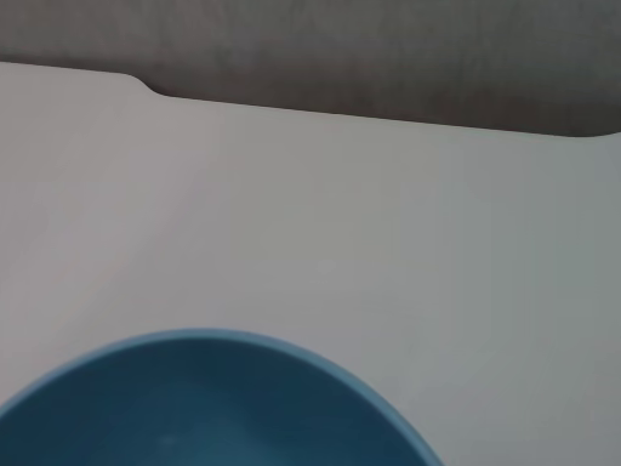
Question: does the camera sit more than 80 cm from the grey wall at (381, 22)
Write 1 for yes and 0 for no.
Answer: 0

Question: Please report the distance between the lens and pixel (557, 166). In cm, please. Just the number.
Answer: 45.5

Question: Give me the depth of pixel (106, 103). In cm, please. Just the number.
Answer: 58.9

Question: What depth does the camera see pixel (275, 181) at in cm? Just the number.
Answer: 48.5

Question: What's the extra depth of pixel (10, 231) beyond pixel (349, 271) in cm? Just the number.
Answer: 7.2

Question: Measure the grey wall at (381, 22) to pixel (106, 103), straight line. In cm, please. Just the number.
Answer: 23.5

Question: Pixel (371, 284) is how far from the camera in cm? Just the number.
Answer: 40.3

